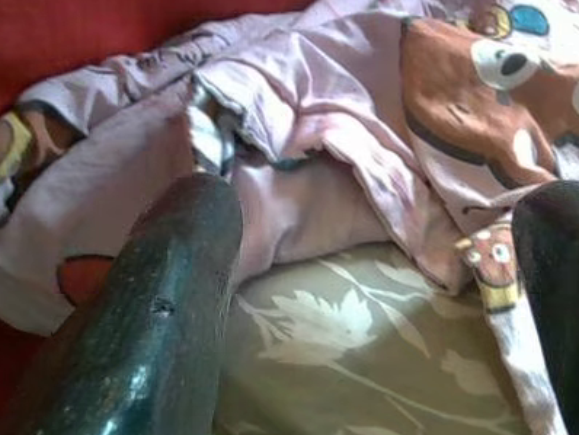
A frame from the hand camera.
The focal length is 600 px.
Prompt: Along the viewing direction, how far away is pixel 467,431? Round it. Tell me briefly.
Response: 38 cm from the camera.

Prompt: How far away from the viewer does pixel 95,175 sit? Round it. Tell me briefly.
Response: That's 44 cm.

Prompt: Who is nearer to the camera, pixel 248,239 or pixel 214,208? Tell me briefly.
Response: It's pixel 214,208.

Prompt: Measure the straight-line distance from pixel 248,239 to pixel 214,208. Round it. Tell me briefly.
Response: About 34 cm, straight-line.

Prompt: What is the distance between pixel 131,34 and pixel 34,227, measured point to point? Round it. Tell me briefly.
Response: That's roughly 17 cm.

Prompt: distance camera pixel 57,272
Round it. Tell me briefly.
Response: Roughly 44 cm from the viewpoint.

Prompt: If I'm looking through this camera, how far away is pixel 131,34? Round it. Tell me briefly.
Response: Estimated at 48 cm.

